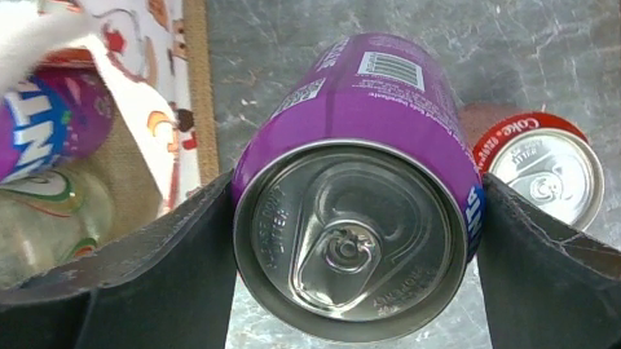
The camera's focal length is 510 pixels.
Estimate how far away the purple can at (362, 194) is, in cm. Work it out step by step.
Actual size ~ 6.0 cm
Edges: (271, 116), (462, 279)
Size in pixels = sqrt((462 - 271)**2 + (279 - 116)**2) = 251 px
Depth = focal length * actual size / size in pixels = 510 * 6.0 / 251 = 12.2 cm
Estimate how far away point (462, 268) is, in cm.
11.7
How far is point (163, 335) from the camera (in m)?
0.082
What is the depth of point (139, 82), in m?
0.205
